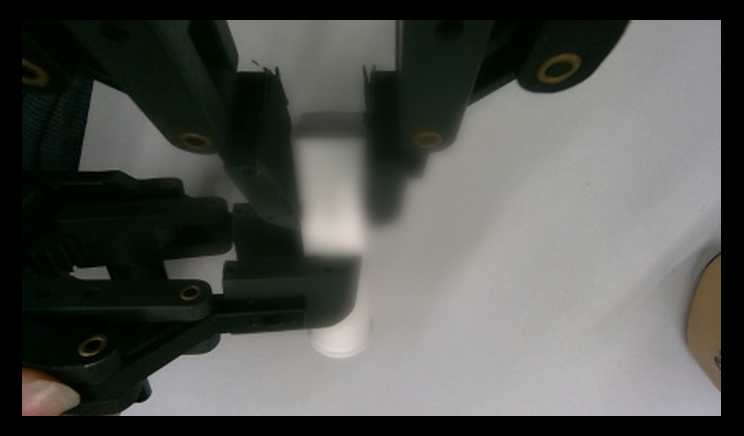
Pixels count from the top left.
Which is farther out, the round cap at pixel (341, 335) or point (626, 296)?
Point (626, 296).
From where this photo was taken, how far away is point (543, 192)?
17.2 cm.
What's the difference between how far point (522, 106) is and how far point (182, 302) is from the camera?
6.7 cm.
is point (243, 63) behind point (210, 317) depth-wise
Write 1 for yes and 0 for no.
1
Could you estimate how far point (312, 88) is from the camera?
16.8 cm.
